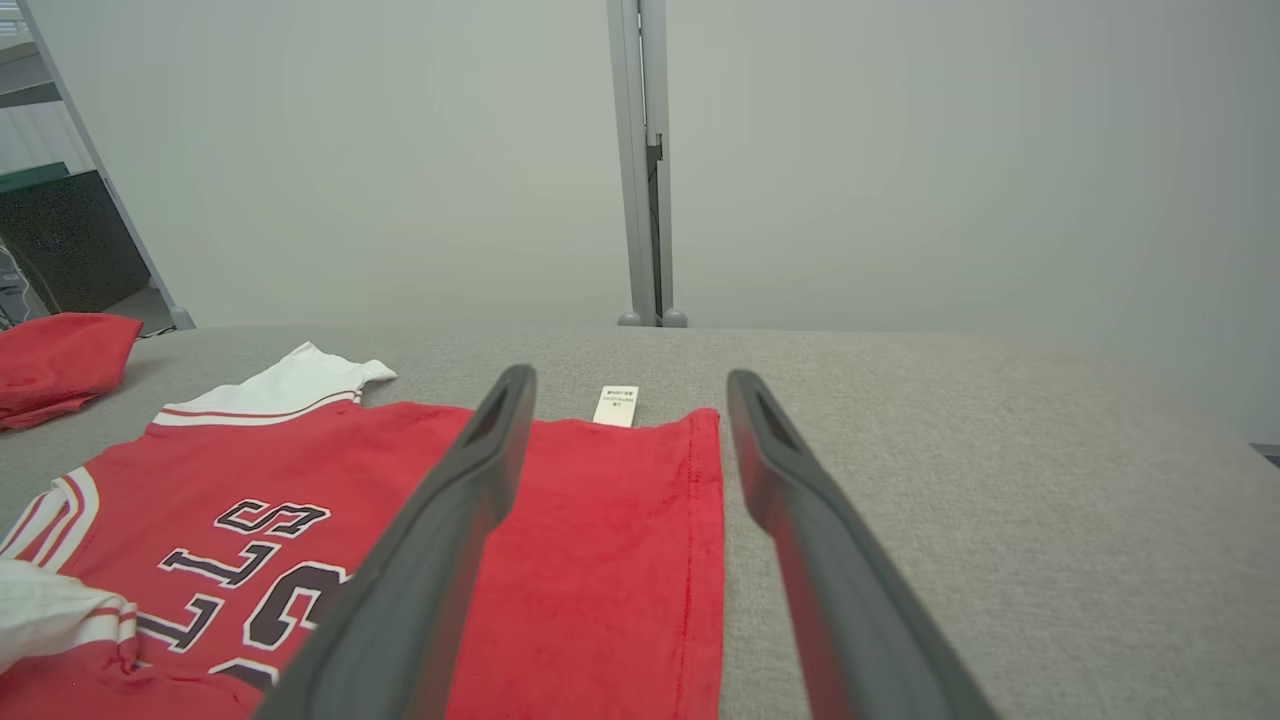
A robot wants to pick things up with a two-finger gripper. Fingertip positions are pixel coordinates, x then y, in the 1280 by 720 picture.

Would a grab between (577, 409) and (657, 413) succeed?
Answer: Yes

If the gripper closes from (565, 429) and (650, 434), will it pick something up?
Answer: No

